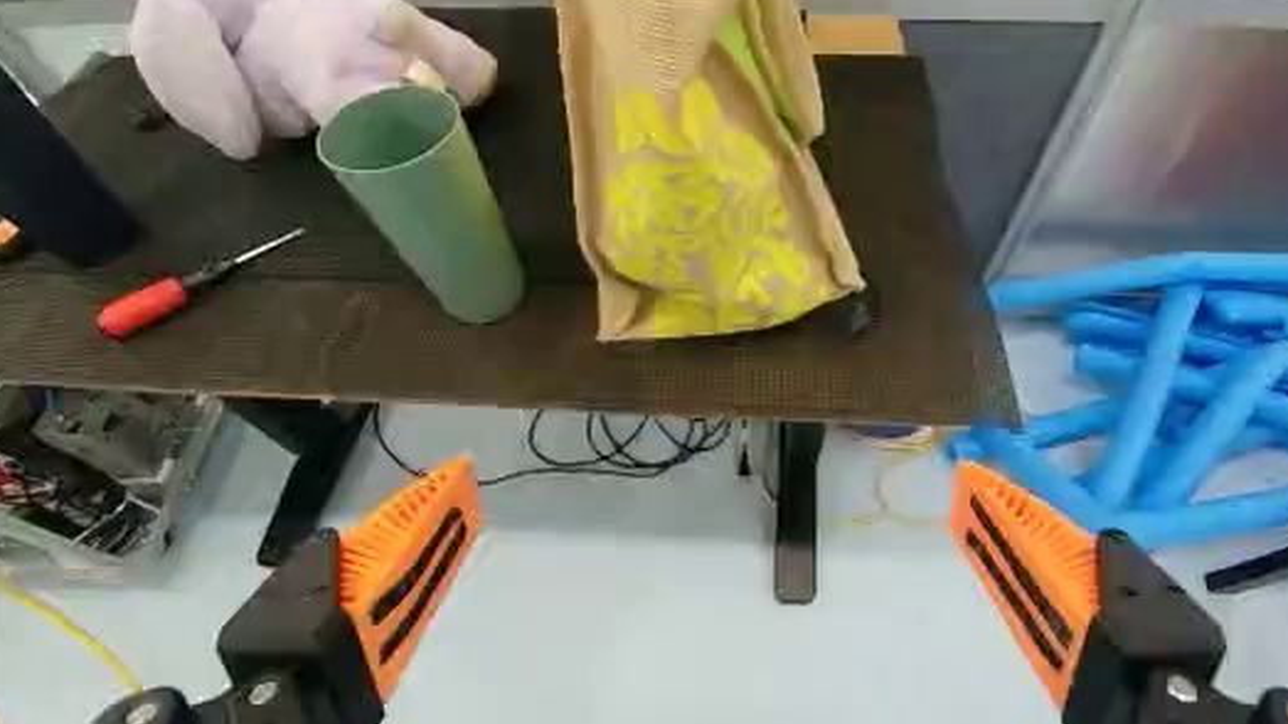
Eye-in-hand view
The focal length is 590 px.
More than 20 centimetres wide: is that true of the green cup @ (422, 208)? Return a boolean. False
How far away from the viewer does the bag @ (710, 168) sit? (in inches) 11.9 inches.
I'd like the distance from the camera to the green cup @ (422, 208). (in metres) 0.380 metres.
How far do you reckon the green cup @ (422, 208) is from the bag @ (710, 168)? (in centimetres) 20.2 centimetres.
